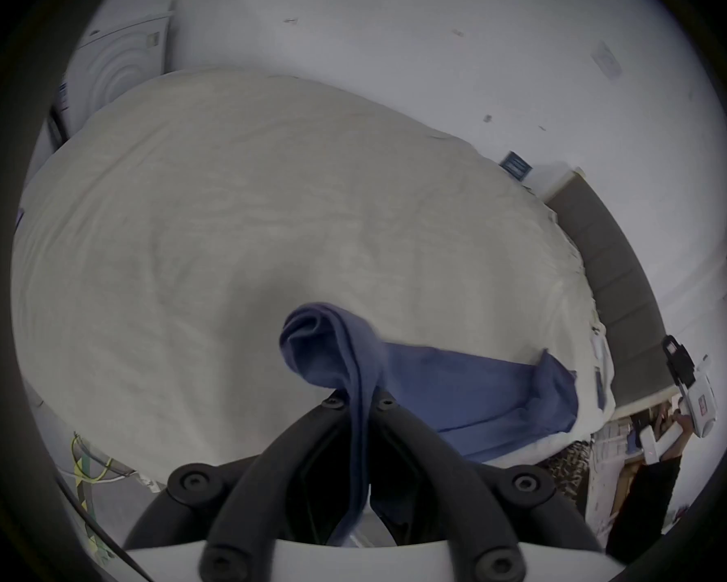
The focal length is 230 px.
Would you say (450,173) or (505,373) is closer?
(505,373)

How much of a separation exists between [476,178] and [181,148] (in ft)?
2.639

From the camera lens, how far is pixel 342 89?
27.95 inches

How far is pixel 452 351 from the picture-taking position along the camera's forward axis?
0.982 feet

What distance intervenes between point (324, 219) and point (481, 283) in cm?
30.2

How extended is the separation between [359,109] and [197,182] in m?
0.609

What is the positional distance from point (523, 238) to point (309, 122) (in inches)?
26.36

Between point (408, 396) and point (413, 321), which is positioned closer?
point (408, 396)

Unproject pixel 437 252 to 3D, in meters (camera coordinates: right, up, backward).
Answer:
(0.126, 0.066, -0.380)

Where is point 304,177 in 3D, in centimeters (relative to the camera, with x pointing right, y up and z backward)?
(-9.7, 18.6, -34.1)

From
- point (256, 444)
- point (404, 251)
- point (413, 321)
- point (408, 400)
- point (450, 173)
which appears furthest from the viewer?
point (450, 173)

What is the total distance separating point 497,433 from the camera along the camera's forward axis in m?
0.264

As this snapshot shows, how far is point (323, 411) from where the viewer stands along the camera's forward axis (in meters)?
0.086

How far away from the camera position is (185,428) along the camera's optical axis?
0.150m

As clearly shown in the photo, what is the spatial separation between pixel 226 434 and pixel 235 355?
0.262ft

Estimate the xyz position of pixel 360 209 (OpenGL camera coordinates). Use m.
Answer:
(-0.004, 0.129, -0.352)

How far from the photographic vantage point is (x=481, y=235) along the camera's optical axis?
18.52 inches

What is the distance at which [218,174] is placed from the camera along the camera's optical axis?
0.282 m

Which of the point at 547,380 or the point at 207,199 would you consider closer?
the point at 207,199

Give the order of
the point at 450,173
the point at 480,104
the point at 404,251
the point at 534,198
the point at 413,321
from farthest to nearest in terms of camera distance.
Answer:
the point at 534,198 > the point at 480,104 > the point at 450,173 > the point at 404,251 > the point at 413,321

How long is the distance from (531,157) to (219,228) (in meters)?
1.391

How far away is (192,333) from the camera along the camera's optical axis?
192 mm

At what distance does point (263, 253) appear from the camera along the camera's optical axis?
0.260m
